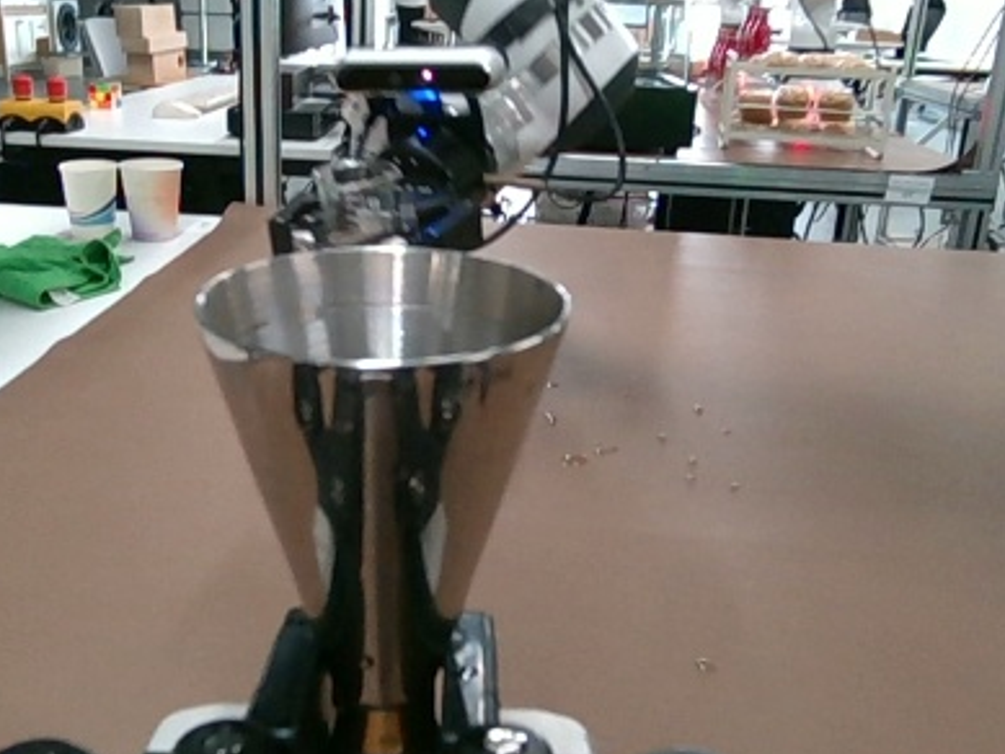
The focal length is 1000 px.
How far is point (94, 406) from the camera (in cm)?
70.6
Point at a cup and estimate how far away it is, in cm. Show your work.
Position in the image: (151, 179)
Edges: (151, 158), (151, 238)
Size in pixels = 238 - 158 = 80 px
Actual size ≈ 9.3 cm
Distance from the camera = focal length × actual size / size in pixels = 1000 × 9.3 / 80 = 116.2 cm
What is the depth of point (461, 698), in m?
0.136
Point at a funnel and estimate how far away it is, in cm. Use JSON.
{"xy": [381, 367], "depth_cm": 11.0}
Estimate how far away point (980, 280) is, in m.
1.120
